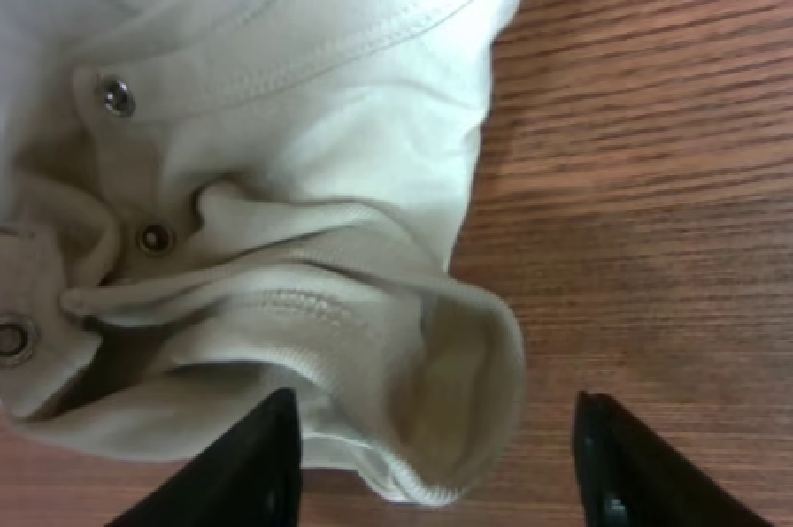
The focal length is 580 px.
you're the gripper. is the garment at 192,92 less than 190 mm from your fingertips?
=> yes
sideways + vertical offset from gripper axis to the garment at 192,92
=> left 56 mm; up 43 mm
